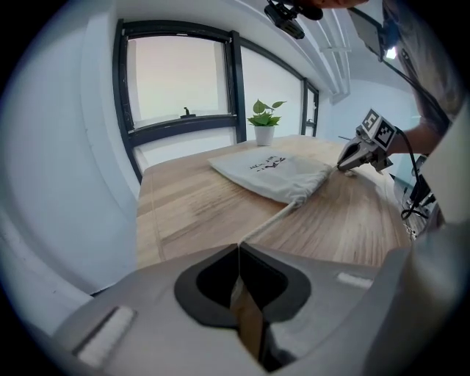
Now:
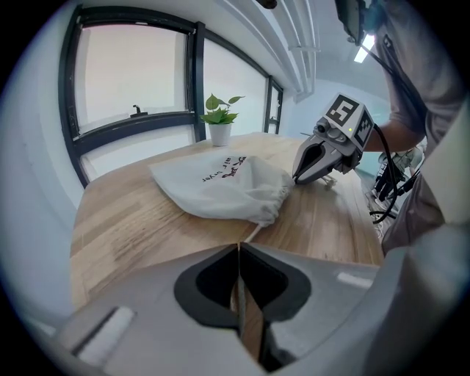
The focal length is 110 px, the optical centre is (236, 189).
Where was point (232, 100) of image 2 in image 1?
[275, 105]
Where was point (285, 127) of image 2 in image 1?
[322, 129]
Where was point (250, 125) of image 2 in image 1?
[287, 127]
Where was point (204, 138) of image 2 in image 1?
[245, 139]
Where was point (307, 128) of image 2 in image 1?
[345, 131]
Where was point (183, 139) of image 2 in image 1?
[227, 140]
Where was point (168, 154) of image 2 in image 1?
[221, 150]
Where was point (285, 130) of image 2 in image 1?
[322, 132]
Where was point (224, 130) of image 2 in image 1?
[268, 131]
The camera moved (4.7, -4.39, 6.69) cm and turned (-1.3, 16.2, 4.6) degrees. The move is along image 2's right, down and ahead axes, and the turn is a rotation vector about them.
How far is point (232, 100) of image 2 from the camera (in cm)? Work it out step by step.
Same point in image 1: (275, 105)
Lens distortion: too large to triangulate
Depth: about 41.0 cm
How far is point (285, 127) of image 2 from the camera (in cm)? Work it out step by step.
Same point in image 1: (322, 129)
Lens distortion: too large to triangulate
Depth: about 254.3 cm
